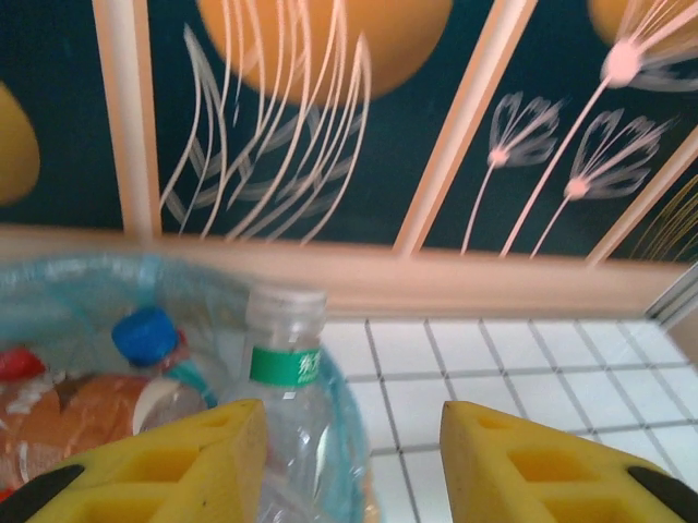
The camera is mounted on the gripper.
Question: Need depth of the red cap at (16, 364) from the camera. Give it in millimetres.
Answer: 257

Question: Okay, the blue cap at (145, 335) versus pixel (680, 469): which one's closer to the camera?
Answer: blue cap at (145, 335)

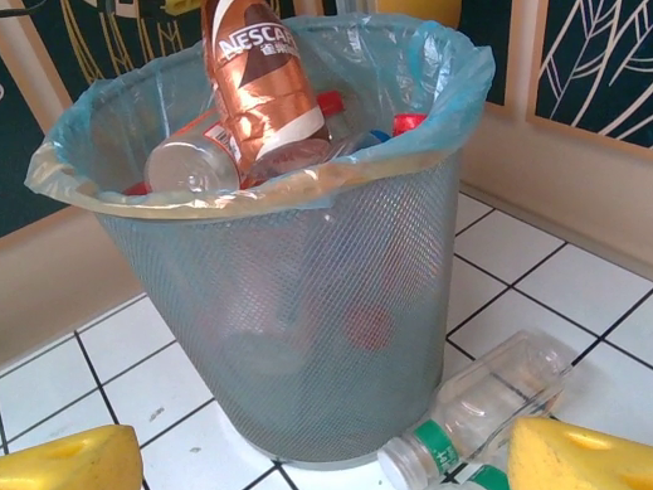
Question: Need depth of the bin at (287, 299) from the camera. Give it in millimetres.
Answer: 262

Question: Okay, pixel (376, 223) versus pixel (199, 174): which one's closer to the camera?
Answer: pixel (376, 223)

